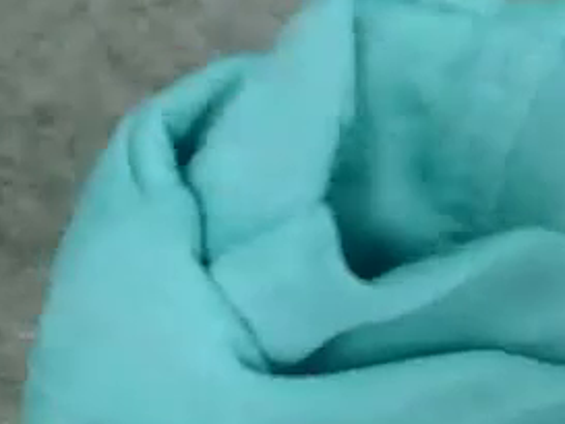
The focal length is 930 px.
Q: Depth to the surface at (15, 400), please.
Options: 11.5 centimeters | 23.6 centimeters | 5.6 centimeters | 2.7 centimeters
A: 11.5 centimeters
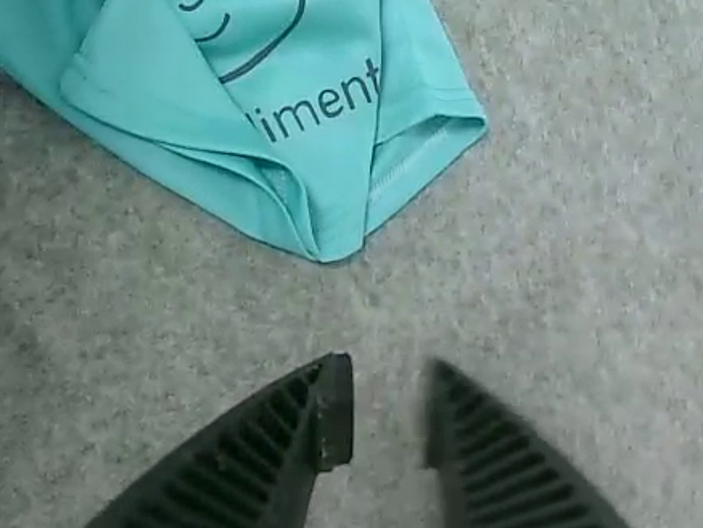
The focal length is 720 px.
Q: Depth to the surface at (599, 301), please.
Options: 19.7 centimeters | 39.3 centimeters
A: 39.3 centimeters
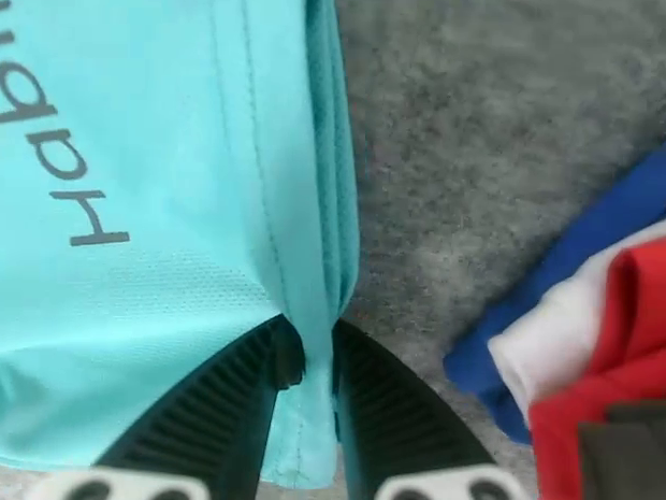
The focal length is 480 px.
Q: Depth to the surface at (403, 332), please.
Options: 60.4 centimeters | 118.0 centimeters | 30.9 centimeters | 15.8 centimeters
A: 15.8 centimeters
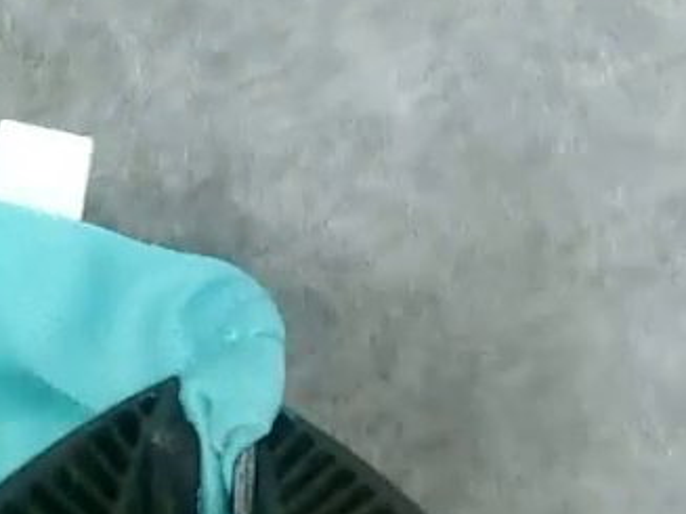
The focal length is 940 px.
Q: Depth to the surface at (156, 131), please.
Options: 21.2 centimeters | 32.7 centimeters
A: 21.2 centimeters
